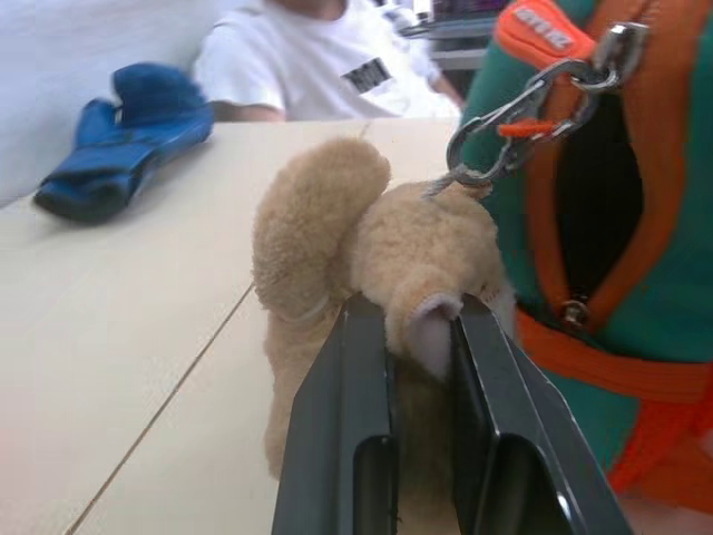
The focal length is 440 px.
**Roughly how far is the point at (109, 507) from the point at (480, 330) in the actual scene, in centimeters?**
23.9 centimeters.

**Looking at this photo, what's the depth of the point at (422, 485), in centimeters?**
7.4 centimeters.

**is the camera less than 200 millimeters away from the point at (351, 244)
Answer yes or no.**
Yes.

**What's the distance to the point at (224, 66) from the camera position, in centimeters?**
80.2 centimeters.

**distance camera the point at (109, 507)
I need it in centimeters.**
22.4 centimeters.

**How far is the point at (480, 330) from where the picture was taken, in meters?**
0.071 meters.

